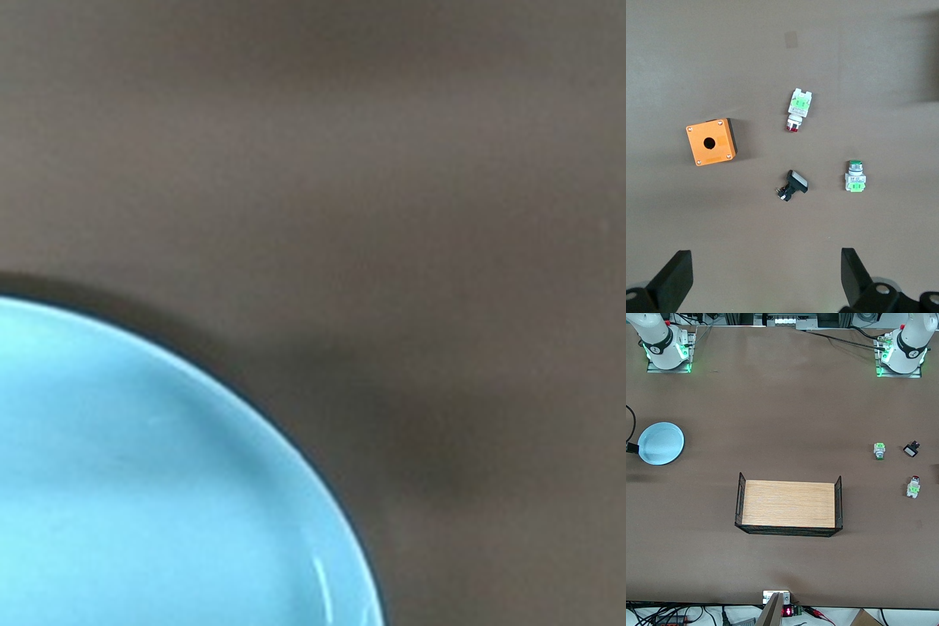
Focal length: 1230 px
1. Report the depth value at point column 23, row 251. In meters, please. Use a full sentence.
In camera coordinates, point column 23, row 251 has a depth of 0.259 m.
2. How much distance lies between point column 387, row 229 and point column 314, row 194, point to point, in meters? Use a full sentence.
Going straight from point column 387, row 229 to point column 314, row 194 covers 0.017 m.
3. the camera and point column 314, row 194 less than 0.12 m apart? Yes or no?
No.
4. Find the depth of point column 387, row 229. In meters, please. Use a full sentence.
Point column 387, row 229 lies at roughly 0.258 m from the camera.
